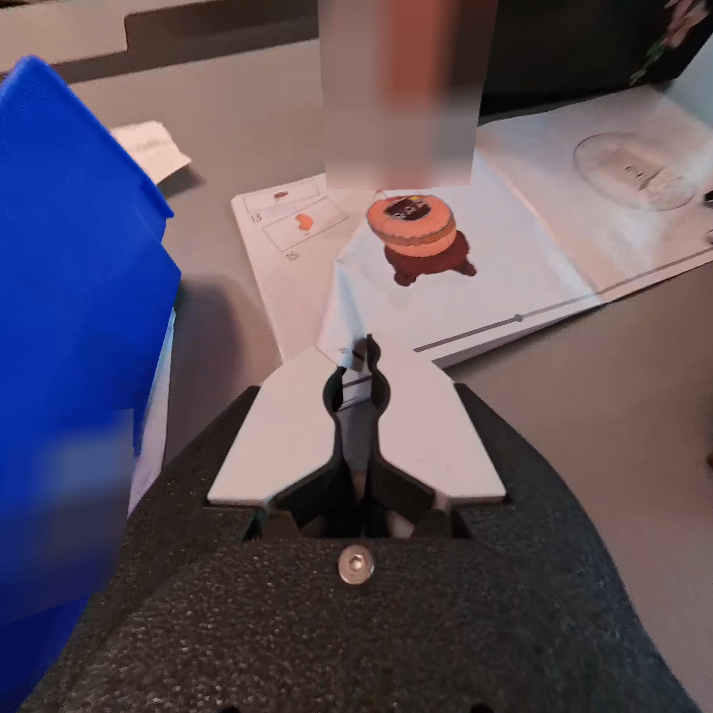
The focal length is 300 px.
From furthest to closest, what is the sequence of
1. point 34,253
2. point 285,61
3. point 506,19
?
point 285,61 > point 506,19 > point 34,253

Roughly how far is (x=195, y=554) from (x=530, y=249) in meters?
0.230

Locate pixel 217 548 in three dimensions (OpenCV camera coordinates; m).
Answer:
(-0.026, 0.036, 0.056)

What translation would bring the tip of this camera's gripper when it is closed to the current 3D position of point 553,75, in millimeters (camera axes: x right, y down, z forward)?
(161, -221, 100)

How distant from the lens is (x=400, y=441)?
0.076 meters

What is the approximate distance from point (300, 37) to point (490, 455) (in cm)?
44.7

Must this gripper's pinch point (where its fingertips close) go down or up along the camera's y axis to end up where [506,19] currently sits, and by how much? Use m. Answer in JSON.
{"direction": "up", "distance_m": 0.220}

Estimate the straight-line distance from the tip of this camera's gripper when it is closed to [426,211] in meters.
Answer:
0.126

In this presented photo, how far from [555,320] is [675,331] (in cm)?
7.2

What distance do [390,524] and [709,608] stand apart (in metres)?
0.134

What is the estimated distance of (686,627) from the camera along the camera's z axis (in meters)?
0.122

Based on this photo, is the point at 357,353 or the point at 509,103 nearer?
the point at 357,353

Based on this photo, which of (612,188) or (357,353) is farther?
(612,188)

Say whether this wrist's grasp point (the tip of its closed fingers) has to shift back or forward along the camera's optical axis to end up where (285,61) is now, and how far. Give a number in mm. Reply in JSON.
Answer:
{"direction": "forward", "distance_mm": 156}

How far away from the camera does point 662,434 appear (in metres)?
0.152

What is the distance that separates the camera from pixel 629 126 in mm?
251

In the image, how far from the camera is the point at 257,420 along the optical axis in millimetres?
83

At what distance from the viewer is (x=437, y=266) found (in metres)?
0.194

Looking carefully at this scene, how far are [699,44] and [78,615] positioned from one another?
21.96 inches

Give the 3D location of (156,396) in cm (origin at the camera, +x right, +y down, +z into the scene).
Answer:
(-10.9, 2.2, 16.2)

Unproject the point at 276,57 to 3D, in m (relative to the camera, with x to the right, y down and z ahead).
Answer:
(-0.081, -0.302, 0.302)

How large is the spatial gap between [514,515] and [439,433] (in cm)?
2.4

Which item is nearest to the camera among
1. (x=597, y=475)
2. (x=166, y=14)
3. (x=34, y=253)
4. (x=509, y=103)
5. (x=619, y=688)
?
(x=619, y=688)

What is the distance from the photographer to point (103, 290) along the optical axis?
0.122 metres

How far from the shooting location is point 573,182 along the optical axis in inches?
8.87

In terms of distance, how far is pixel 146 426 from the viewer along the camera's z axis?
0.155 metres

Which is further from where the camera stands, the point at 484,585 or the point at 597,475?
the point at 597,475
